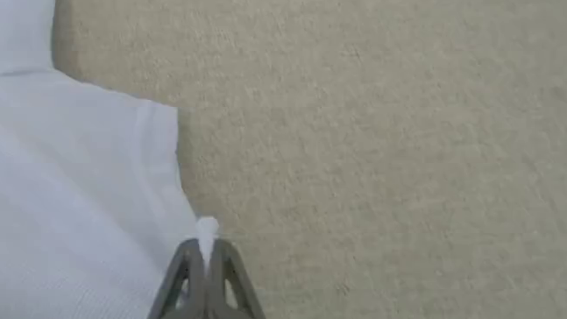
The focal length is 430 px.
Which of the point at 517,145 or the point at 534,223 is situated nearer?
the point at 534,223

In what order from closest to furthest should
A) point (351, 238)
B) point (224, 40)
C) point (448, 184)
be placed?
point (351, 238) → point (448, 184) → point (224, 40)

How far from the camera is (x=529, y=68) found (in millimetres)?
291

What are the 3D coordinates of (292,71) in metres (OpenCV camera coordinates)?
(0.004, -0.052, 0.266)

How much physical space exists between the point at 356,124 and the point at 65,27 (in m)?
0.188

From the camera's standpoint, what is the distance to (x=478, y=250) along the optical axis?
0.222 m

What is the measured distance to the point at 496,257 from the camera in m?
0.223

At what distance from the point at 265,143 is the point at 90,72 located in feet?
0.364

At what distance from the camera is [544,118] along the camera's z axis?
273 mm

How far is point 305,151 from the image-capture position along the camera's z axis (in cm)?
23.6

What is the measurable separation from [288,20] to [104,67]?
121mm

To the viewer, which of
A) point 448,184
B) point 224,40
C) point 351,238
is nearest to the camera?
point 351,238

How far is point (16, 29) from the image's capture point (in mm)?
233

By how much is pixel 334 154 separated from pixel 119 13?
165 mm

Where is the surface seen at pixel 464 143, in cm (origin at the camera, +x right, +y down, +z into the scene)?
(9.6, -0.8, 25.6)

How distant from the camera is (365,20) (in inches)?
11.72

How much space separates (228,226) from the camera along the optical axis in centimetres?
20.4

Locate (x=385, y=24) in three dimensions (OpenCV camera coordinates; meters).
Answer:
(0.063, -0.086, 0.299)

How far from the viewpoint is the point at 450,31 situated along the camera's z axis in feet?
0.989

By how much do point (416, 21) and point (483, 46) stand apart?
4.3 cm

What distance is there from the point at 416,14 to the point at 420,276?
177 mm

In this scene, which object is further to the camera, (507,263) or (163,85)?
(163,85)

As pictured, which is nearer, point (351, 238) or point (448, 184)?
point (351, 238)
